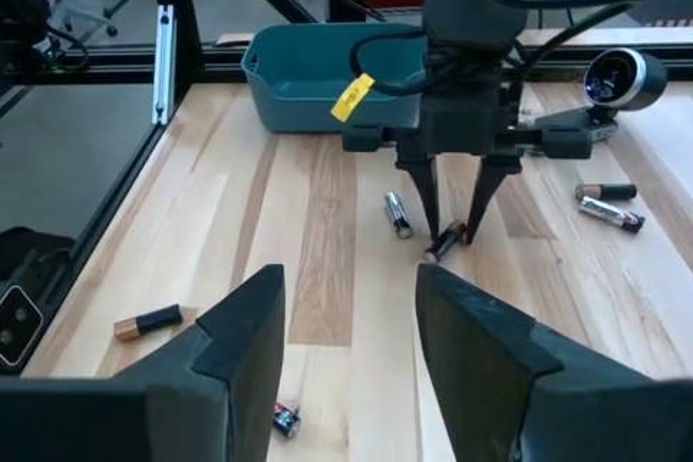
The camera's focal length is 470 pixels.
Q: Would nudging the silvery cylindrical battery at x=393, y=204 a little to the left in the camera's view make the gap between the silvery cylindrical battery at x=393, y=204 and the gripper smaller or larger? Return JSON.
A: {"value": "smaller"}
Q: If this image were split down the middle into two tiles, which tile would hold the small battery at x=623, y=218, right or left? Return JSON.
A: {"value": "right"}
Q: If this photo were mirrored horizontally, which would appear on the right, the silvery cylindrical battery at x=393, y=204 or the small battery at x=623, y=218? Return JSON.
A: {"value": "the silvery cylindrical battery"}
